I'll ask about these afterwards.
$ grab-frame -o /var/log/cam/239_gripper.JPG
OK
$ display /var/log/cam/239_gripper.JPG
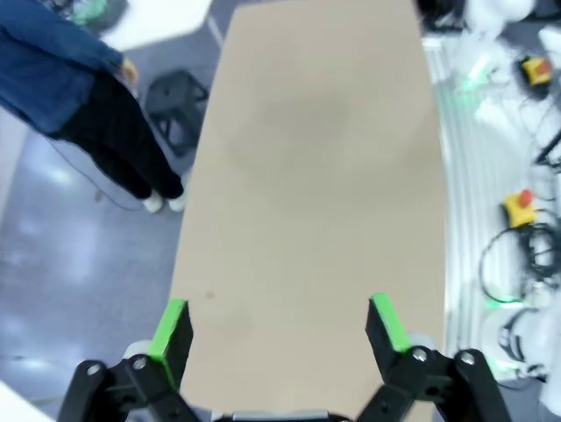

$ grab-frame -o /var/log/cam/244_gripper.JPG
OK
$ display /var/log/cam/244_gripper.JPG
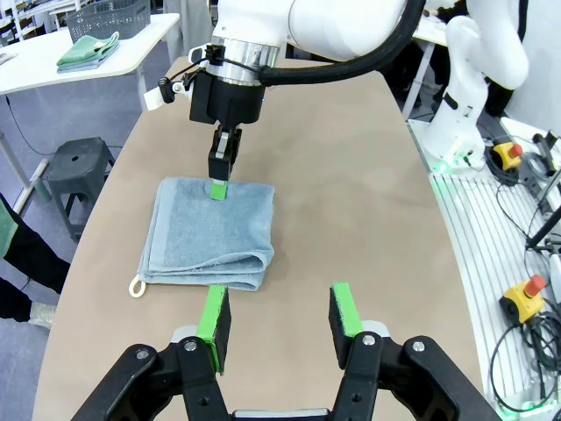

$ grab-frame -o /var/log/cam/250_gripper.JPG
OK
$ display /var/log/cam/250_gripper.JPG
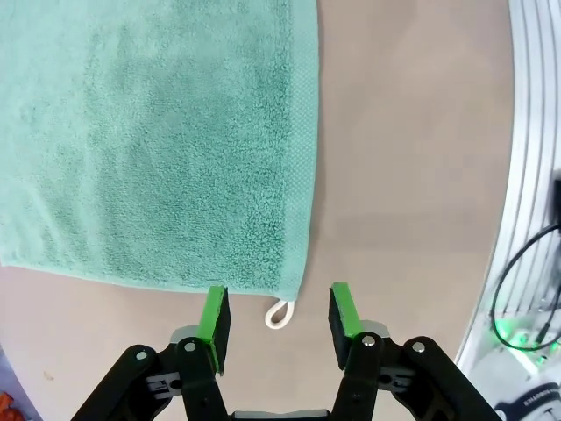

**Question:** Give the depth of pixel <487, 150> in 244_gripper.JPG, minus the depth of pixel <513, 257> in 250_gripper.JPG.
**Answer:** 48.4 cm.

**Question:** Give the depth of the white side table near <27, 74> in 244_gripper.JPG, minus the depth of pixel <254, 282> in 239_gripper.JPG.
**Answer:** 13.9 cm.

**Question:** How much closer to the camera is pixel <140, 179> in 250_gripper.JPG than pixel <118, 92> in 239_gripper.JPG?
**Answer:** 77.0 cm.

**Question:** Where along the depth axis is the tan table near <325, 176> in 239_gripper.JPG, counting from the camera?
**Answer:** ~69.6 cm.

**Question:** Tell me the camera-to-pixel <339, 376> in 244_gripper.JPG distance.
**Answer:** ~34.4 cm.

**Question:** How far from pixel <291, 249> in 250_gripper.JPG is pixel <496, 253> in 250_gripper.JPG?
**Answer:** ~33.0 cm.

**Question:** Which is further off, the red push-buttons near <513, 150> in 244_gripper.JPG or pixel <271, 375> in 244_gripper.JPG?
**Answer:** The red push-buttons near <513, 150> in 244_gripper.JPG.

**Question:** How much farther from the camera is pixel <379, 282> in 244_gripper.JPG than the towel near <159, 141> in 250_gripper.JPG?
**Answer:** 21.2 cm.

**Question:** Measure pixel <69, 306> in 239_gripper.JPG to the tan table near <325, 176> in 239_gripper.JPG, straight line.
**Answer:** ~203.1 cm.

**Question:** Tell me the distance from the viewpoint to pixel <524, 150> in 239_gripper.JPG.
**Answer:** ~73.1 cm.

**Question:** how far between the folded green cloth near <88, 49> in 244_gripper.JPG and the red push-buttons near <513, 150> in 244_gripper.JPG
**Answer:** ~141.6 cm.

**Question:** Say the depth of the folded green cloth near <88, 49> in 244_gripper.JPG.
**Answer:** ~82.4 cm.

